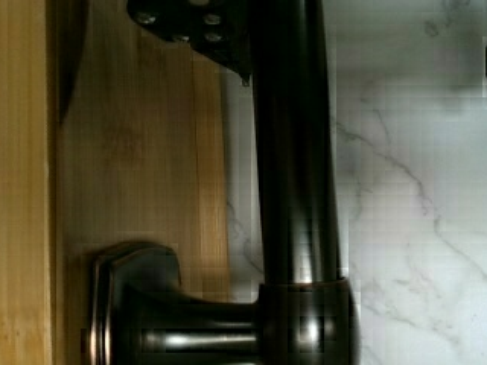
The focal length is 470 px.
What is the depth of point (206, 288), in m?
0.19
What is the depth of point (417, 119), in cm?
20.6
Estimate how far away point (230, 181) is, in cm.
21.4
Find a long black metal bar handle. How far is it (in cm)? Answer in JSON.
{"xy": [286, 20], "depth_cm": 12.5}
